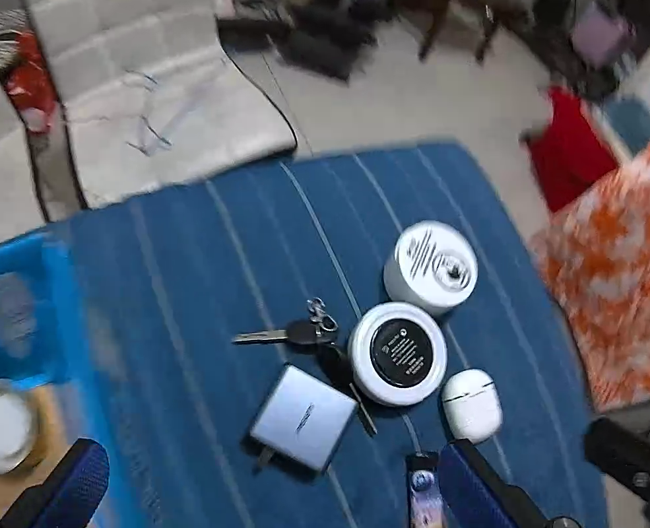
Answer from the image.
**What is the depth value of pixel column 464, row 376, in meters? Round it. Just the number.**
0.28

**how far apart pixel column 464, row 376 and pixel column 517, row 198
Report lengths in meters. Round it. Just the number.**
1.33

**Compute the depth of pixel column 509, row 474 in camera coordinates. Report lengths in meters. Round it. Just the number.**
0.27

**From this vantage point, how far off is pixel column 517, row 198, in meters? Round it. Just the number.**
1.40

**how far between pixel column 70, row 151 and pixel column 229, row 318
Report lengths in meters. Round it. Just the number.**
0.65

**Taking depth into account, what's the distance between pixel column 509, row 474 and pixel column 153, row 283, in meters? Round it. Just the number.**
0.32

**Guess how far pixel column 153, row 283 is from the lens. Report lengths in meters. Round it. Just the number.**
0.28

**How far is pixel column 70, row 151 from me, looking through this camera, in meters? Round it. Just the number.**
0.67

